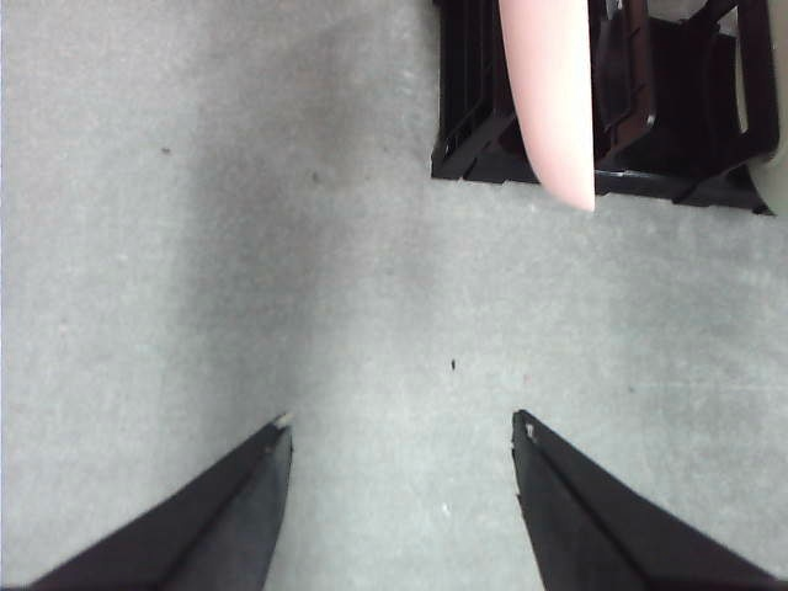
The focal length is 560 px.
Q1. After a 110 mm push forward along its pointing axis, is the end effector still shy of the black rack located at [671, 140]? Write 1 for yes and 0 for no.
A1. 1

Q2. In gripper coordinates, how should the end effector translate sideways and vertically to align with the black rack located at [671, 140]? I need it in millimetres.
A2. 160 right / 40 up

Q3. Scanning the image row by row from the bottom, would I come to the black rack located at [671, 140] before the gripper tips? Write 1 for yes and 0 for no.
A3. 0

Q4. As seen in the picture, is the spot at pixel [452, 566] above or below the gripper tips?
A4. below

